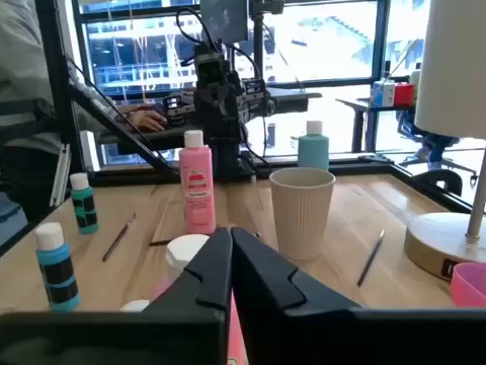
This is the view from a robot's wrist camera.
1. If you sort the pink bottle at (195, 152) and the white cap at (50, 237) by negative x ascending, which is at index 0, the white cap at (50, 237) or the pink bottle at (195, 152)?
the pink bottle
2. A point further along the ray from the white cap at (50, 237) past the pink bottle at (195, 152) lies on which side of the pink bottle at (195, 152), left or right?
right
